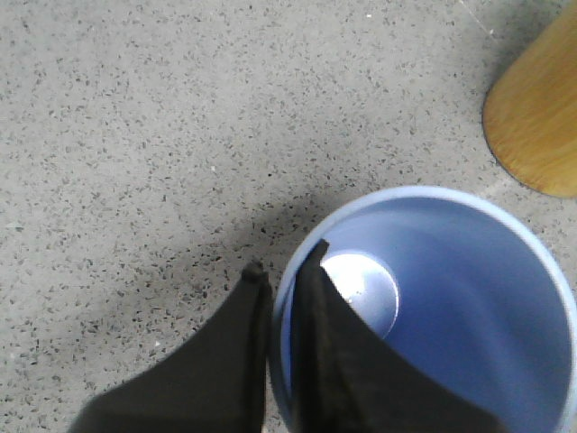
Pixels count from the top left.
Find the distance between point <170, 247> and point <41, 201>. (Unit: inches) Tell me briefly.
Answer:
Approximately 2.8 in.
which one closer to camera, point <170, 247> or point <253, 372>? Tell me briefly.
Answer:
Closer: point <253, 372>
What's the z-distance of point <494, 354> from the camera in inches? Tell me briefly.
Answer:
Somewhere near 5.4 in.
Give the depth of point <41, 201> relative to the camera. (Unit: inches) Tell me briefly.
Answer:
It's about 8.8 in away.
Is it more than 18 in from the camera to point <366, 166>?
Answer:
no
